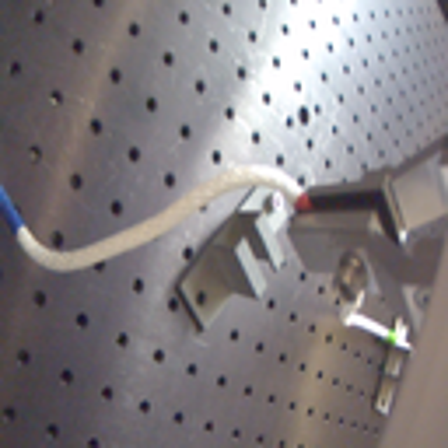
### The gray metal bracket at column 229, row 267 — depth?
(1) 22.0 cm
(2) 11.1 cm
1

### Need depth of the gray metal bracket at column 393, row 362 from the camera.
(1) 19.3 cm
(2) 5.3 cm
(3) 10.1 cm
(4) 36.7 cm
4

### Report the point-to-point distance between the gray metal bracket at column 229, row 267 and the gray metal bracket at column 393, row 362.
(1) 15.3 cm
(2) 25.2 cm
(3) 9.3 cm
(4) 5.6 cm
2

